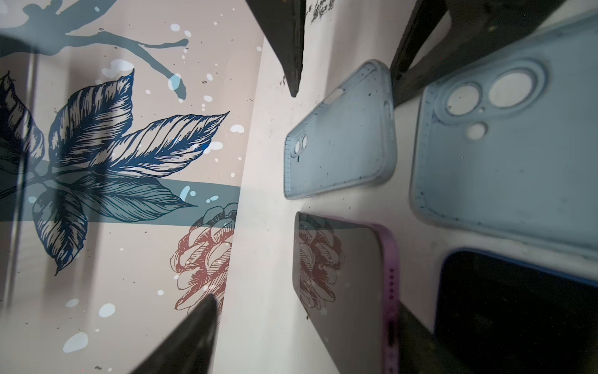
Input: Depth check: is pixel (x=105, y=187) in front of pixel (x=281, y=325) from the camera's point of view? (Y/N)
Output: N
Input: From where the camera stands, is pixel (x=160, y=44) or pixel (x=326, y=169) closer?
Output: pixel (x=326, y=169)
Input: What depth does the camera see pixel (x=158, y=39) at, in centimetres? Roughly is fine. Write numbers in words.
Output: thirty-seven centimetres
